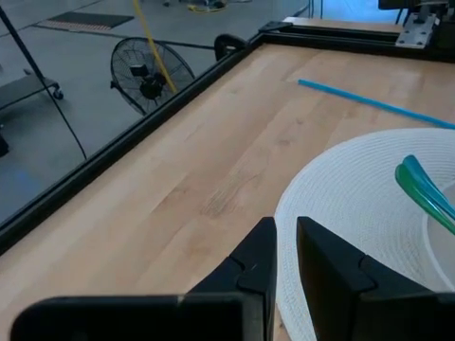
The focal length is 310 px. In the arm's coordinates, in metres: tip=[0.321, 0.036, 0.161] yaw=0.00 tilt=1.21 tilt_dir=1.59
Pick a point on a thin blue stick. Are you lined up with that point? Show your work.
Thin blue stick: pixel (375, 102)
Spot straight below the gripper: below the picture
Offset right in the picture ≈ 0.166 m
Offset up in the picture ≈ 0.351 m
Picture right, in the arm's axes = (cos(yaw), sin(yaw)) = (cos(0.00), sin(0.00)) = (1.000, 0.000)
Picture up, in the arm's axes = (-sin(yaw), cos(yaw)) = (0.000, 1.000)
Move = offset right * picture right + offset up * picture up = 0.166 * (1.000, 0.000) + 0.351 * (0.000, 1.000) = (0.166, 0.351) m
New position = tip + move = (0.321, 0.036) + (0.166, 0.351) = (0.487, 0.387) m
Length of the move = sqrt(0.166^2 + 0.351^2) = 0.388 m
Lined up (within 0.02 m)? 0.388 >= 0.02, so no
